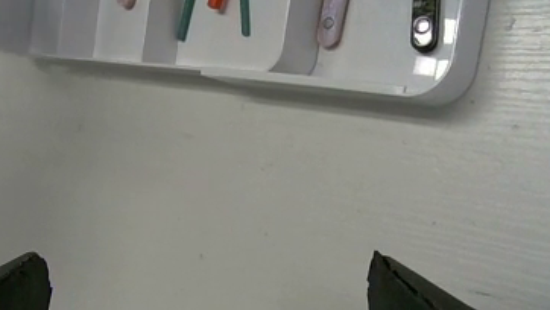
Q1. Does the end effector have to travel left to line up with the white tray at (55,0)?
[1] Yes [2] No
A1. [1]

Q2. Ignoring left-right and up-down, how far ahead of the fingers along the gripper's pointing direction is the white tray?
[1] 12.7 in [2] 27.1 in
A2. [1]

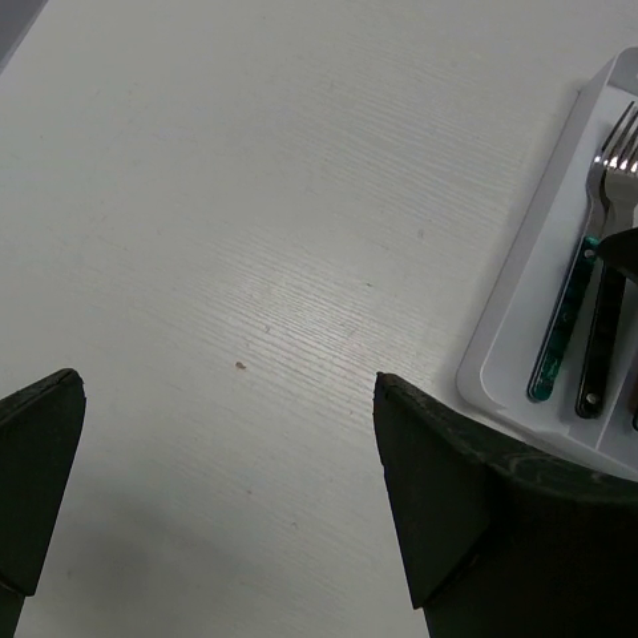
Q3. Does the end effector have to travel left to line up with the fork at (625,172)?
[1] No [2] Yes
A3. [1]

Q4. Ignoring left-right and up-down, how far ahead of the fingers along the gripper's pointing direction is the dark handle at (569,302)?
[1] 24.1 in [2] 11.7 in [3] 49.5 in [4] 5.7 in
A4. [4]

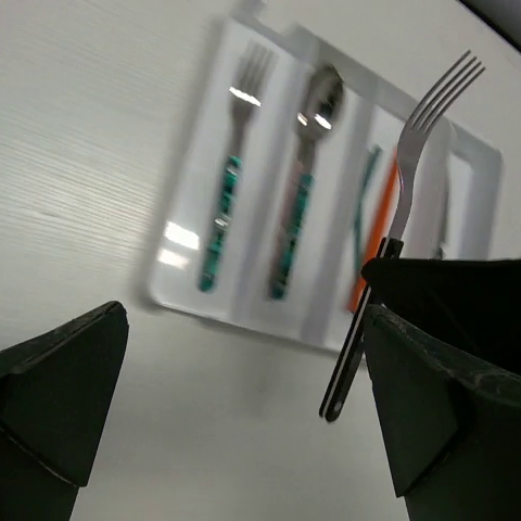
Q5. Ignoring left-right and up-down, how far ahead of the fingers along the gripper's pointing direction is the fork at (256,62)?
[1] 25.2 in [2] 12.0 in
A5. [2]

